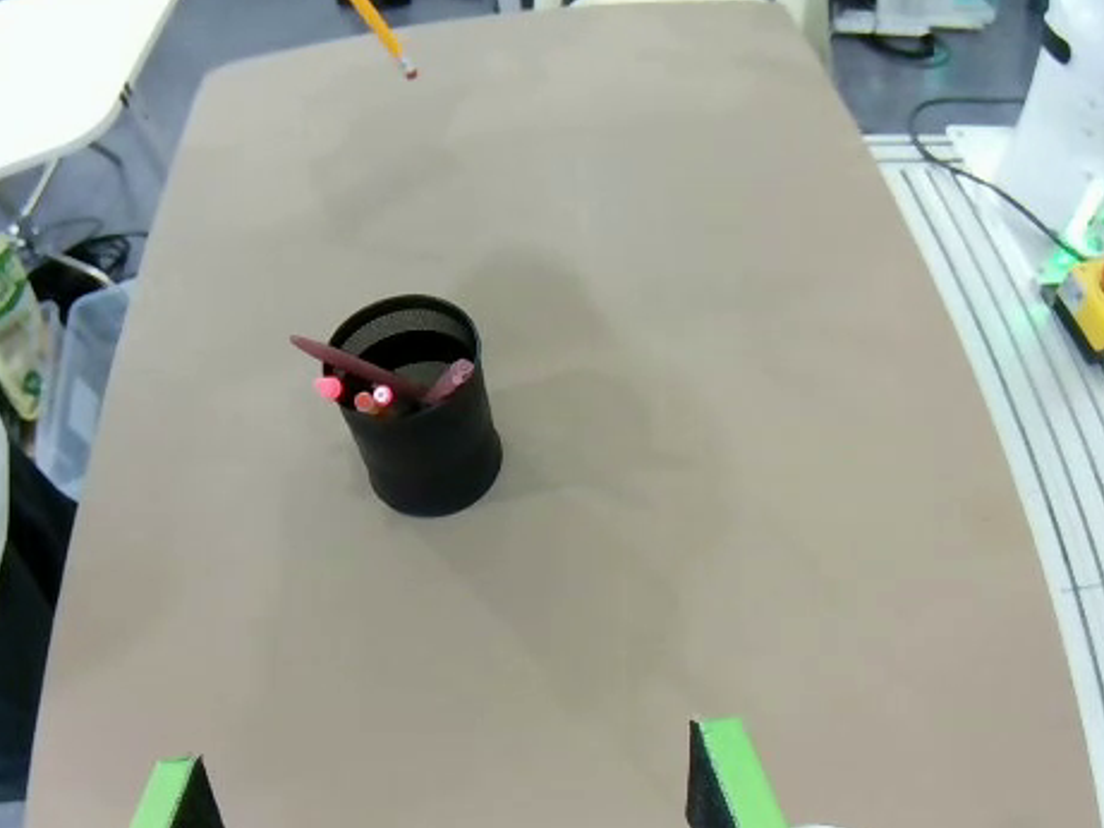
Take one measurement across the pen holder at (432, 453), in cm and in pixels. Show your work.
Actual span ≈ 12.7 cm
Opposite edges: (395, 298), (439, 516)
Span in the image = √((439 - 395)² + (516 - 298)²) = 222 px
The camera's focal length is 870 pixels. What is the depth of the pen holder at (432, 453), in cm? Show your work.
Distance = focal length · actual span / span in the image = 870 · 12.7 / 222 = 49.8 cm
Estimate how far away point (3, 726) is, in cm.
72.6
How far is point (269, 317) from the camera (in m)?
0.613
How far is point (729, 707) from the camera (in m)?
0.422
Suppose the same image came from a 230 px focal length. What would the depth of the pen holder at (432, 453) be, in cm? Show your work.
Distance = focal length · actual span / span in the image = 230 · 12.7 / 222 = 13.2 cm
